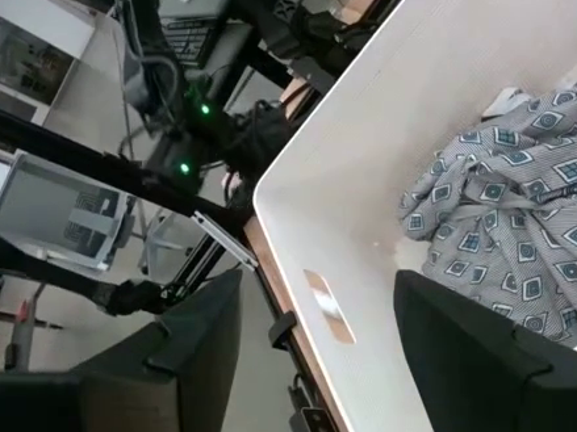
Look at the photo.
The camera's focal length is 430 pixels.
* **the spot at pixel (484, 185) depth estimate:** 0.356 m
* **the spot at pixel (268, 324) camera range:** 0.693 m
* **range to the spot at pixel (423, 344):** 0.088 m
